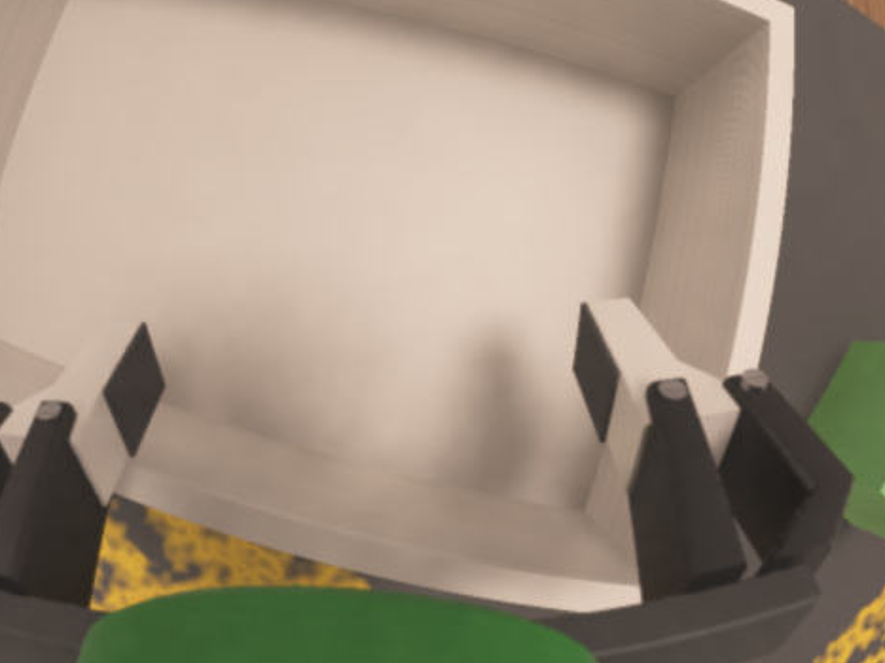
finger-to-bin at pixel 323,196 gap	7 cm
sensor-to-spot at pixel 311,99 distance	18 cm
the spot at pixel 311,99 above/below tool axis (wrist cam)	3 cm up
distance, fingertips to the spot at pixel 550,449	8 cm
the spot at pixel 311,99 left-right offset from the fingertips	2 cm left
